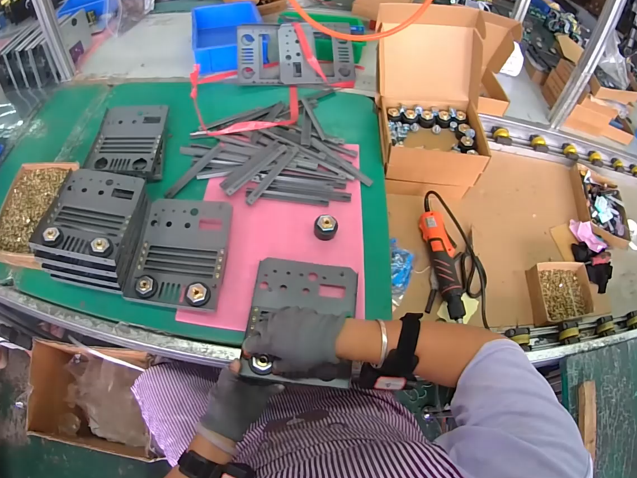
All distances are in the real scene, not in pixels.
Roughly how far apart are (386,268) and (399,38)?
46.5cm

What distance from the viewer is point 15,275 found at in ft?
1.503

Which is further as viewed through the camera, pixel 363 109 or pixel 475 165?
pixel 363 109

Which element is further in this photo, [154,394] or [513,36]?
[513,36]

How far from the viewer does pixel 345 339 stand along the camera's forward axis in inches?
14.77

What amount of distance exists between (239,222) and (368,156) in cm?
29.6

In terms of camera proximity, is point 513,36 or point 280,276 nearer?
point 280,276

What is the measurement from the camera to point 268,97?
734 mm

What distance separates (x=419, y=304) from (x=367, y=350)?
0.274 metres

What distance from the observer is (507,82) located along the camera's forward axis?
0.966 meters

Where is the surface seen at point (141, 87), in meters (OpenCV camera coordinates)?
(-0.458, -0.389, 0.745)

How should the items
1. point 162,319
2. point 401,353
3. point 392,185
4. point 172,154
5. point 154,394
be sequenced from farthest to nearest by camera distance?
1. point 392,185
2. point 172,154
3. point 154,394
4. point 162,319
5. point 401,353

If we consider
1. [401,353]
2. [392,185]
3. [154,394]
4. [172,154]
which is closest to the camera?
[401,353]

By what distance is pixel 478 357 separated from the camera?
326 millimetres

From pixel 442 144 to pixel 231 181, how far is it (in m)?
0.440

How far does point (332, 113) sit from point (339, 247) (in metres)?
0.338

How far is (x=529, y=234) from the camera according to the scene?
2.409ft

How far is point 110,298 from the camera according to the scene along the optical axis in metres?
0.460

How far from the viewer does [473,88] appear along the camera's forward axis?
65.2cm

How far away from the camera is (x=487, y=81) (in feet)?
2.876

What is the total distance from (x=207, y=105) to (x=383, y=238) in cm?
48.3

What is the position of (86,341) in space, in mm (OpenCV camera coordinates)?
(-549, 268, 668)

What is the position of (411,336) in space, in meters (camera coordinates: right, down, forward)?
(0.112, 0.118, 0.391)
